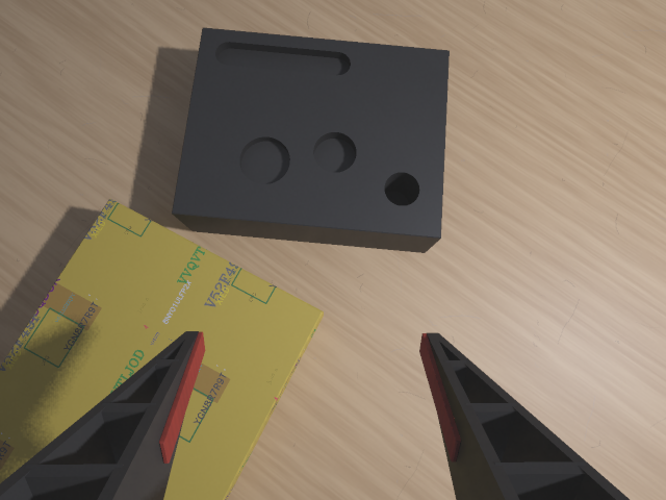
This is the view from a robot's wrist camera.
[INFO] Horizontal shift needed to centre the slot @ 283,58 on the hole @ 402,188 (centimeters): 10.1
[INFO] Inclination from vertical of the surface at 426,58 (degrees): 90
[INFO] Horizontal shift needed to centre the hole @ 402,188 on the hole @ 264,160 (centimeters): 7.6
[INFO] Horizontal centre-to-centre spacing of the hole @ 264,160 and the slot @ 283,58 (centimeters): 6.2
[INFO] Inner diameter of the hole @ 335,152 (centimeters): 2.4
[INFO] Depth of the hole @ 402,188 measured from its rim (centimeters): 3.2
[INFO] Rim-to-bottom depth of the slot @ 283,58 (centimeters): 0.6
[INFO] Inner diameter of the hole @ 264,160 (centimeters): 2.7
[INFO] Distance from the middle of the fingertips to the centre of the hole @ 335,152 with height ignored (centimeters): 10.2
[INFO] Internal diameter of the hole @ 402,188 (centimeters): 1.9
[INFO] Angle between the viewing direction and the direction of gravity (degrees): 11
